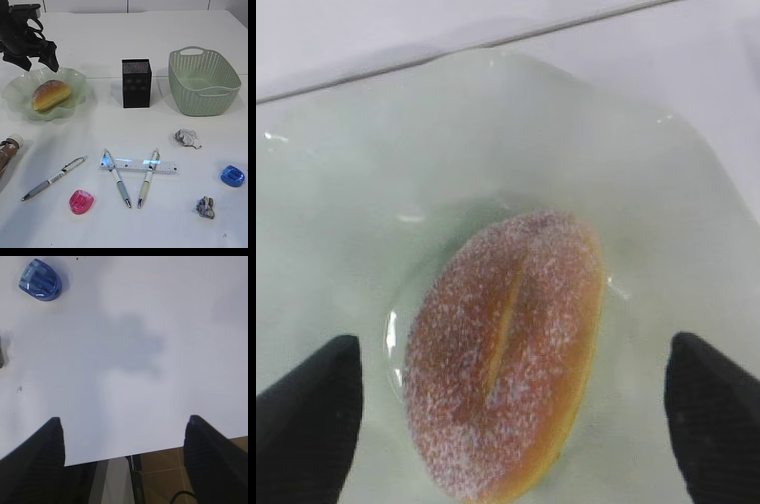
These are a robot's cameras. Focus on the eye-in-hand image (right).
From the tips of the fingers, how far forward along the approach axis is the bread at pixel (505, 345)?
approx. 1.4 inches
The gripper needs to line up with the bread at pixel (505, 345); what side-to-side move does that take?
0.1 inches to the left
